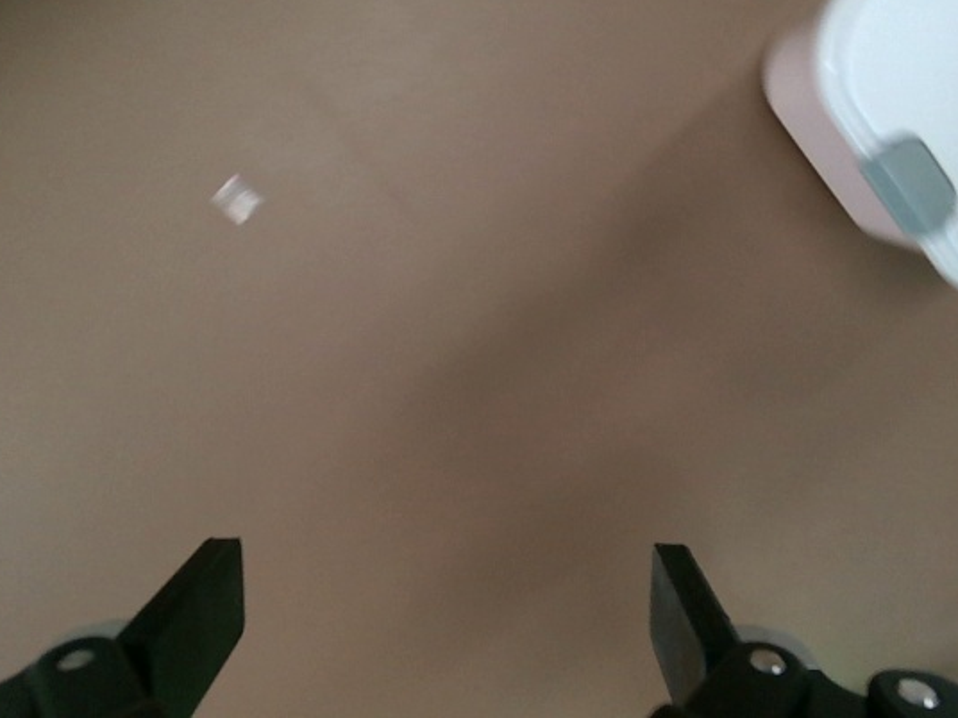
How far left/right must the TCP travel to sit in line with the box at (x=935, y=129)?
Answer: right by 26.8 cm
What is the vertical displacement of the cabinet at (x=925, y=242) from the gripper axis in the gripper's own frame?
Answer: not in view
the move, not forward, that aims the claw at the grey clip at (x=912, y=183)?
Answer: right by 26.1 cm, up by 10.8 cm
